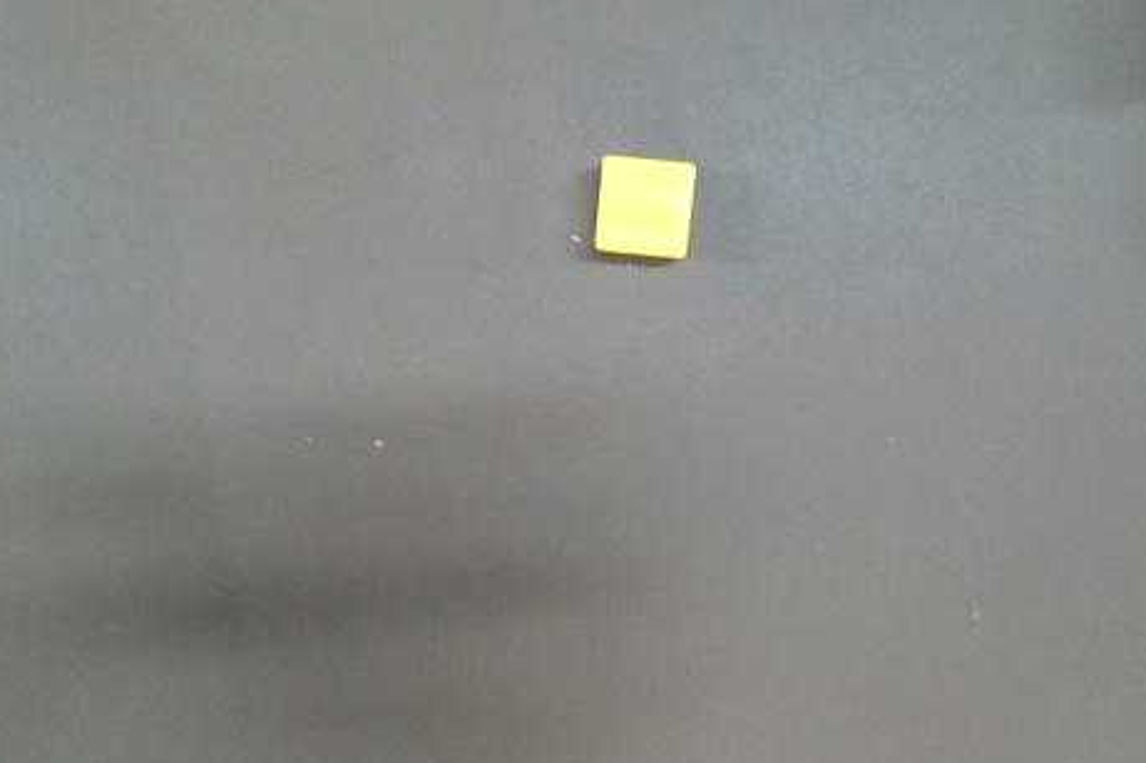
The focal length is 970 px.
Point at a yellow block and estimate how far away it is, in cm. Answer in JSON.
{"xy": [647, 195], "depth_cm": 50.7}
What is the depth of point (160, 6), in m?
0.53
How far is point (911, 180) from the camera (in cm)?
54.4
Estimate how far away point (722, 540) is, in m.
0.60
